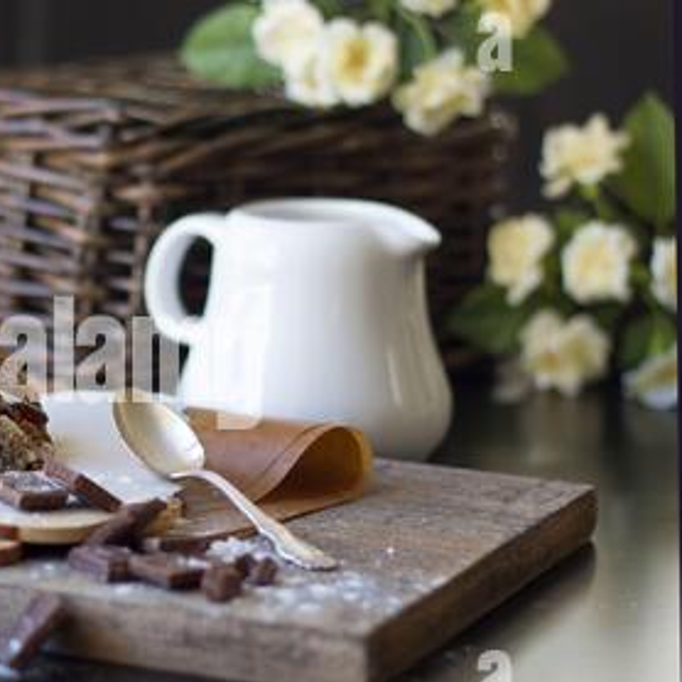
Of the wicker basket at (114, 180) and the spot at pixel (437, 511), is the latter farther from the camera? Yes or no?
no
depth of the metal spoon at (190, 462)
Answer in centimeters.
152.9 cm
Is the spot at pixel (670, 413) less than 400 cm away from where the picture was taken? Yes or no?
yes
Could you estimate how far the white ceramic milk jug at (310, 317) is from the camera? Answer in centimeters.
164.6 cm
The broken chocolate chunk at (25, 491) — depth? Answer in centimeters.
143.8 cm
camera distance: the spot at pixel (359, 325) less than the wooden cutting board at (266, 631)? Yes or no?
no
